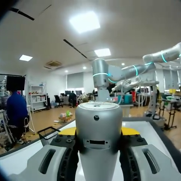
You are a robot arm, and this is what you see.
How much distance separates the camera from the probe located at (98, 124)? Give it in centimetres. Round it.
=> Approximately 7 cm.
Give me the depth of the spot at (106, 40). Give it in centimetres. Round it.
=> 221 cm from the camera.
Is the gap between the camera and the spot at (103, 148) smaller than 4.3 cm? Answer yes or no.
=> no
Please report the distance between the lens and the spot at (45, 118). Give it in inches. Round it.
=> 108 in or so.
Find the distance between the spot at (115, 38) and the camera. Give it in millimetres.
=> Maybe 2078 mm.
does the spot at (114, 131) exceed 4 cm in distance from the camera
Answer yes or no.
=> yes
